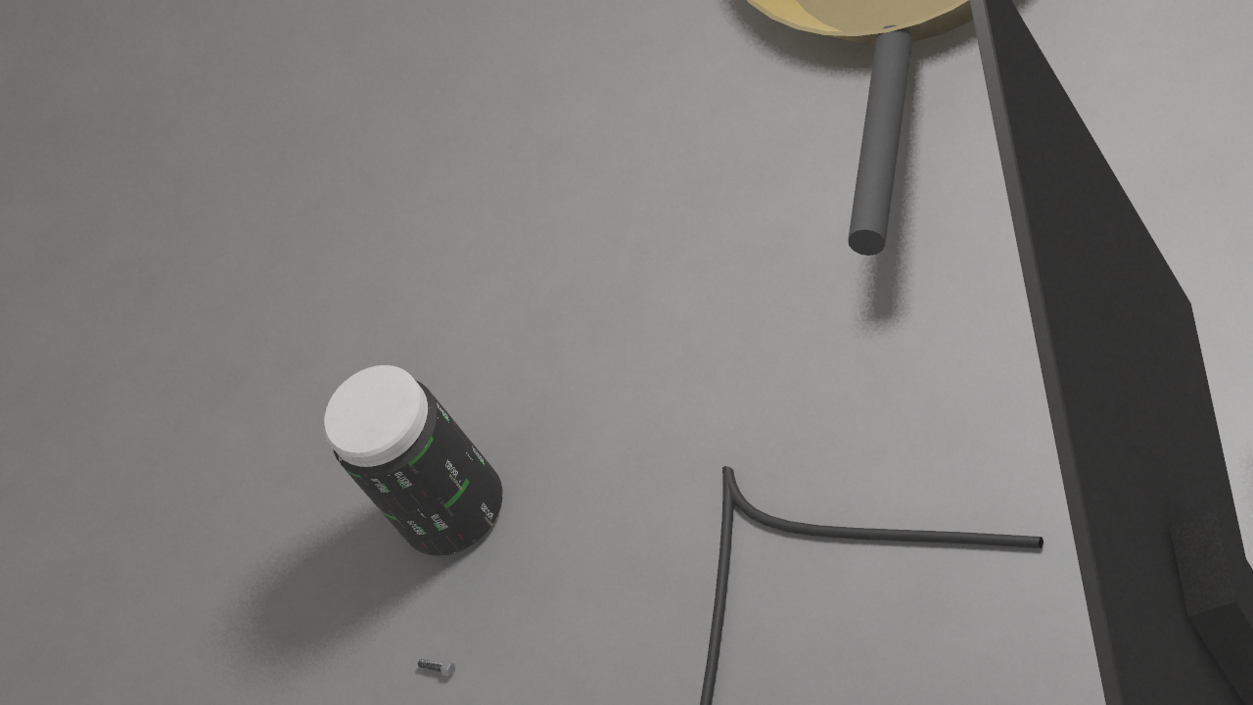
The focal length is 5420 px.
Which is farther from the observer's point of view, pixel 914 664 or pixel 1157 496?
pixel 914 664

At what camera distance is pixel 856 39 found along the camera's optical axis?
3.300 m

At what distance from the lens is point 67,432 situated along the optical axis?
11.221 feet

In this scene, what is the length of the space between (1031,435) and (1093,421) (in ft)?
1.656

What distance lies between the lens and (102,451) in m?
3.400

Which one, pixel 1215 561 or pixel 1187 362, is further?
pixel 1187 362

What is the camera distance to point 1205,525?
8.875 ft

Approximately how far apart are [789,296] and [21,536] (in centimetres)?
51.9

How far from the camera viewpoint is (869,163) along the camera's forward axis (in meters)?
3.192

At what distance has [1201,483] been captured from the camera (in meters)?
2.854

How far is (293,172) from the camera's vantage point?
11.351ft

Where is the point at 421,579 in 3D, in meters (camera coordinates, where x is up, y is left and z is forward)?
(-0.136, 0.123, 3.246)

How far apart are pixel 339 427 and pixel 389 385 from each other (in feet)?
0.125

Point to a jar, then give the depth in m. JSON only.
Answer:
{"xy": [412, 460], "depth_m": 3.164}

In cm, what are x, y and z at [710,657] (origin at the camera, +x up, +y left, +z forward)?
(-17.6, -4.8, 312.4)

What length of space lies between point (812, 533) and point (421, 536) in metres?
0.244

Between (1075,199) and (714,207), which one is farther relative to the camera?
(714,207)

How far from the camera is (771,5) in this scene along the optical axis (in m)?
3.330
